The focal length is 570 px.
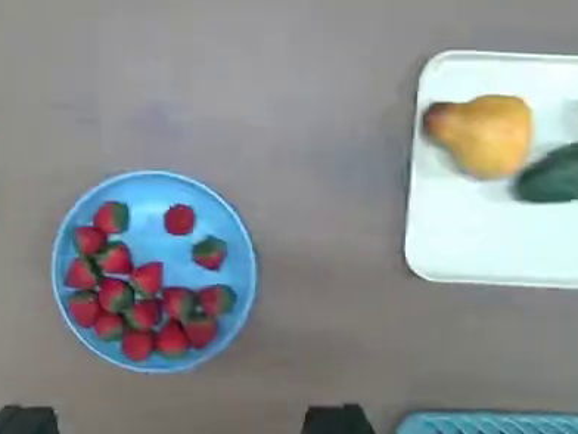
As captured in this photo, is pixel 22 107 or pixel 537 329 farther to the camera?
pixel 537 329

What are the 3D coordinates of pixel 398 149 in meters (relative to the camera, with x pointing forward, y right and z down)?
(0.572, 0.104, -0.065)

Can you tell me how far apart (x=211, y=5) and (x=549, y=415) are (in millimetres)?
533

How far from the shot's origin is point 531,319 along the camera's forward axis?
60.0cm

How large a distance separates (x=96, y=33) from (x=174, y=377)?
35.1cm

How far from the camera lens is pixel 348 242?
1.892 ft

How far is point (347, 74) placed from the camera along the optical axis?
561 millimetres

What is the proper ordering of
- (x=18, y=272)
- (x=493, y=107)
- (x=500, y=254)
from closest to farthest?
1. (x=493, y=107)
2. (x=18, y=272)
3. (x=500, y=254)

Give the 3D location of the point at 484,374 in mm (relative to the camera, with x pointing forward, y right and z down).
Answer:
(602, 197, 161)

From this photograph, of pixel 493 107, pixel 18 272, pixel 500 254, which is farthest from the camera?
pixel 500 254

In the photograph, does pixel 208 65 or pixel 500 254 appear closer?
pixel 208 65

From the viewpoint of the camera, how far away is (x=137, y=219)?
1.812 feet

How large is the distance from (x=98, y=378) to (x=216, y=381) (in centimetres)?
12.3

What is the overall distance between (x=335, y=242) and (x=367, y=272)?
0.146ft

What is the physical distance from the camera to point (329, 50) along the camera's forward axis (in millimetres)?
558

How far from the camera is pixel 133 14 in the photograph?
53.9 cm

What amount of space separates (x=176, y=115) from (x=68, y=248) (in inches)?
6.60

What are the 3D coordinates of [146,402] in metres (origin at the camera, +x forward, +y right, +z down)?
(0.575, -0.148, 0.193)

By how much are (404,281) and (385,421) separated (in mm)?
149

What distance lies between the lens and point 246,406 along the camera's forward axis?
1.916ft

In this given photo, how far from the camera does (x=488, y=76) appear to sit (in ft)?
1.874

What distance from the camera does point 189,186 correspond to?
21.28 inches

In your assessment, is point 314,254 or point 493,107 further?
point 314,254
